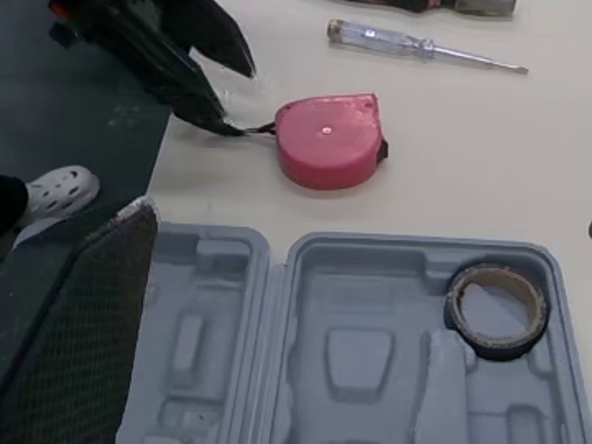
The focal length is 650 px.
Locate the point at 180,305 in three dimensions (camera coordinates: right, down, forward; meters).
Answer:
(-0.051, 0.037, 0.293)

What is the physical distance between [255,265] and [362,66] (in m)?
0.195

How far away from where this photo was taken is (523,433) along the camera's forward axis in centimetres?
24.9

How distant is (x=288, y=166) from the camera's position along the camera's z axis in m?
0.350

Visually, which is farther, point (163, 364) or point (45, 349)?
point (163, 364)

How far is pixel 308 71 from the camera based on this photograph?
0.422 metres

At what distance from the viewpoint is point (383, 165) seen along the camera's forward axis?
37.0 cm

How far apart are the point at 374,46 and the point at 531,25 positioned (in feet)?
0.391

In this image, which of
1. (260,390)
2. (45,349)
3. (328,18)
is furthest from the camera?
(328,18)

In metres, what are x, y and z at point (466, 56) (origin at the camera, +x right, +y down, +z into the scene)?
(0.114, -0.111, 0.421)

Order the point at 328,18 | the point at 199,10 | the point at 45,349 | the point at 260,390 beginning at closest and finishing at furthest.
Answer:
the point at 45,349 → the point at 260,390 → the point at 199,10 → the point at 328,18

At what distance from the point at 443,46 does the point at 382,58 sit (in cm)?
4.3

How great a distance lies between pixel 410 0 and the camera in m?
0.448

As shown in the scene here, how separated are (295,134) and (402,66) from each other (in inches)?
4.61

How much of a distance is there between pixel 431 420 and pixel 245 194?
166 millimetres

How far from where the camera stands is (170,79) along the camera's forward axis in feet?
1.059

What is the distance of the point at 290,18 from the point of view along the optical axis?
0.460m

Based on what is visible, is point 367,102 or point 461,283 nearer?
point 461,283

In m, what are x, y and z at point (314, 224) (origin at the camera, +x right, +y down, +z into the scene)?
(0.010, 0.001, 0.346)

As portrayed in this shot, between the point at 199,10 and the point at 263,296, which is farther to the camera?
the point at 199,10

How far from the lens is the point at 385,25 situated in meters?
0.450

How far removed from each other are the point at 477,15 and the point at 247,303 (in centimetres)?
29.8

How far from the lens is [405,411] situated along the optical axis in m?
0.259
